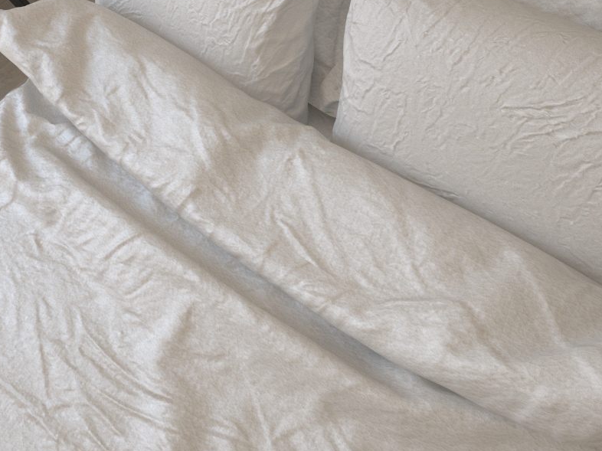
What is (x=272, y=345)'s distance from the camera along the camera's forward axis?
77 cm

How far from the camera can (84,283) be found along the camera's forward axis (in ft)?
3.07

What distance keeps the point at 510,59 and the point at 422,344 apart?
0.31 metres

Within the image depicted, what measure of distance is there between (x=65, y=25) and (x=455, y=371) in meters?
0.80

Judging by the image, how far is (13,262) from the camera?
984 mm

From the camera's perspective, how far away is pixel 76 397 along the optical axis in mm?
848

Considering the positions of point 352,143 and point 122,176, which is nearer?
point 352,143

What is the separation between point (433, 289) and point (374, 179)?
16cm

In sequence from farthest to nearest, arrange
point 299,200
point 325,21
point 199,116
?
point 325,21
point 199,116
point 299,200

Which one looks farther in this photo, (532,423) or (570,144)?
(570,144)

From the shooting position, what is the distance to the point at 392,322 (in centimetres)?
72

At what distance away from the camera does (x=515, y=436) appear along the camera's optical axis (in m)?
0.68

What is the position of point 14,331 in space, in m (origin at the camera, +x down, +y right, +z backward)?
(0.14, -0.38, -0.92)

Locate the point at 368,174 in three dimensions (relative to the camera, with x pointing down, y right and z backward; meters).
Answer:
(-0.06, 0.08, -0.82)

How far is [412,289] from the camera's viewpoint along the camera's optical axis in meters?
0.74

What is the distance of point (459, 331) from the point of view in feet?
2.22

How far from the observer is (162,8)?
105cm

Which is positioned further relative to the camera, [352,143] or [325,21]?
[325,21]

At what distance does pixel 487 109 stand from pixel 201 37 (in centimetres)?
49

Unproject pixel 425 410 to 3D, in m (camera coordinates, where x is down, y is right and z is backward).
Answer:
(0.18, 0.13, -0.70)

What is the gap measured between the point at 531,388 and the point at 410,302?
16 centimetres

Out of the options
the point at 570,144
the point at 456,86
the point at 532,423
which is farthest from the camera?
the point at 456,86

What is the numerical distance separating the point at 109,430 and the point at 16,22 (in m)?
0.65
